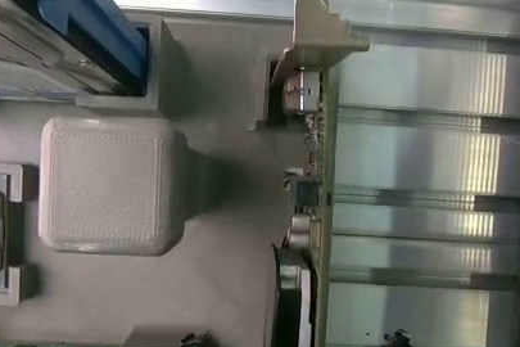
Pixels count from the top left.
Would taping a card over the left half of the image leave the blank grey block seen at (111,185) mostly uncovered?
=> no
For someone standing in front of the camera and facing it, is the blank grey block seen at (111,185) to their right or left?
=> right
